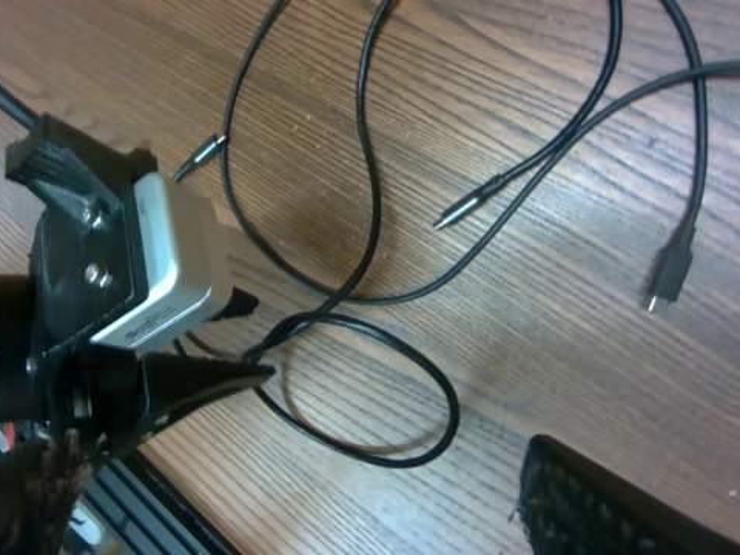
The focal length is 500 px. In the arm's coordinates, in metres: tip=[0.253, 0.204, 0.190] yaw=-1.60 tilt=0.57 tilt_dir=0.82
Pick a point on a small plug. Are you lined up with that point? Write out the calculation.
Small plug: pixel (674, 259)
Spot straight below the gripper: (466, 319)
Offset right in the image ≈ 0.092 m
Offset up in the image ≈ 0.036 m
Image right, in the arm's axes = (cos(yaw), sin(yaw)) = (cos(-1.60), sin(-1.60)) = (-0.029, -1.000)
Image up, in the arm's axes = (-sin(yaw), cos(yaw)) = (1.000, -0.029)
Move = offset right × image right + offset up × image up = 0.092 × (-0.029, -1.000) + 0.036 × (1.000, -0.029) = (0.033, -0.093) m
Goal = tip + move = (0.253, 0.204) + (0.033, -0.093) = (0.286, 0.111) m
Length of the move = √(0.033² + (-0.093)²) = 0.099 m
Lined up (within 0.02 m)? 0.099 ≥ 0.02, so no
